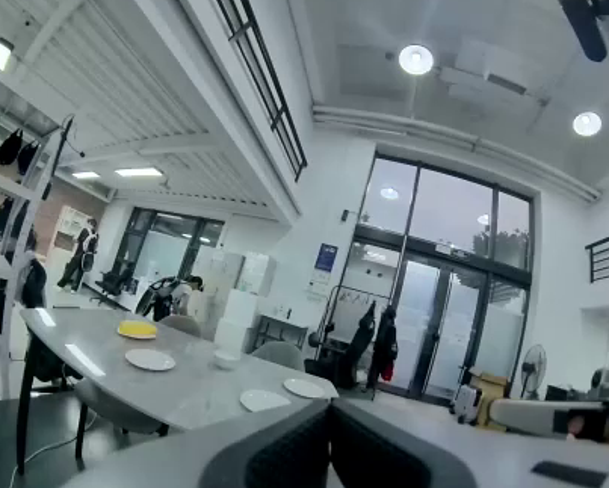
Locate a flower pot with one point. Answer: I can't find the flower pot in this picture.
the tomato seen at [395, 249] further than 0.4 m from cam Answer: I can't answer that: there isn't a tomato in the photo.
